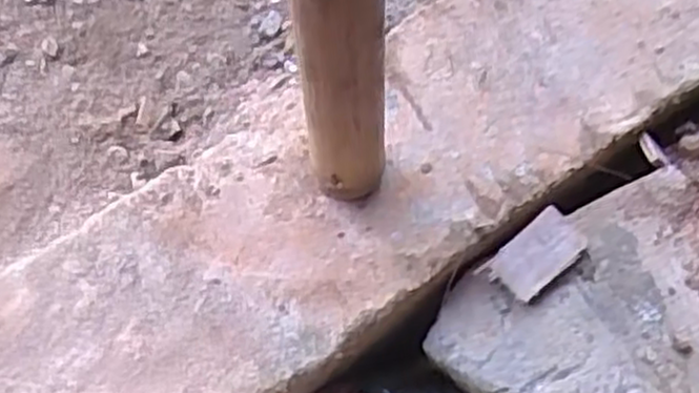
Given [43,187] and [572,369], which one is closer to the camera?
[572,369]

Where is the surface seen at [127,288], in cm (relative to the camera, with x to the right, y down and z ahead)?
(-19.7, 8.1, 74.2)

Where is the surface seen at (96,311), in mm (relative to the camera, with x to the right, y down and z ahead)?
(-222, 101, 732)

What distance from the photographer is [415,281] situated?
73.8 cm

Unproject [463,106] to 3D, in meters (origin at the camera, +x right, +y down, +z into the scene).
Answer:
(0.112, -0.089, 0.831)

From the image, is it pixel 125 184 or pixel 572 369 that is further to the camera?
pixel 125 184

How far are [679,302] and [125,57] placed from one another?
60.7cm

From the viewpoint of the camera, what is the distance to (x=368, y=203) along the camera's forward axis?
784 mm

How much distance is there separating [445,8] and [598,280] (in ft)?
1.09

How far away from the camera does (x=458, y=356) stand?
75.8cm

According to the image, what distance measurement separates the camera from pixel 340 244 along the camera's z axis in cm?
76.2

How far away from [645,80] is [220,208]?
0.44 metres

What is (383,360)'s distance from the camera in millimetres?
802

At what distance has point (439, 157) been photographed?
0.80m

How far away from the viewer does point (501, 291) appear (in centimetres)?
76.8

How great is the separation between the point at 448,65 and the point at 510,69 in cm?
6.3

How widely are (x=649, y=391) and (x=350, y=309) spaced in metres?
0.26

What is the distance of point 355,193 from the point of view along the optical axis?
75.3 centimetres

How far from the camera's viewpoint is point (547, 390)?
73.4cm

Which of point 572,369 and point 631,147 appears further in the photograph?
point 631,147

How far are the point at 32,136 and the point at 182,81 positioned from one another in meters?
0.16
